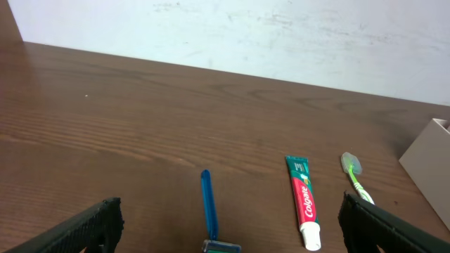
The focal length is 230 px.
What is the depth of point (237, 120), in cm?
42.8
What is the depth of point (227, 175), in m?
0.32
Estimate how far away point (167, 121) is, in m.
0.40
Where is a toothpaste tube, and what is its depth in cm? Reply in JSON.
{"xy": [297, 162], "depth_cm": 34.0}
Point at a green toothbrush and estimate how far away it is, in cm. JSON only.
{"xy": [352, 167], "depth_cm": 34.7}
